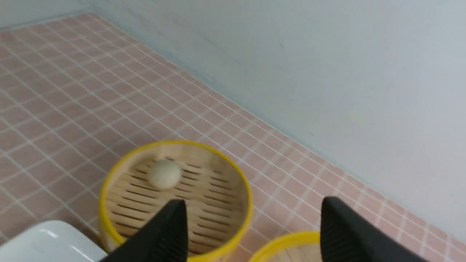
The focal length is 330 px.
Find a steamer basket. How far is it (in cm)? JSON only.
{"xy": [212, 186], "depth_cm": 57.2}
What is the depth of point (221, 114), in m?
0.776
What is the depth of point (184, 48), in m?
0.826
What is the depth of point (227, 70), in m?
0.782
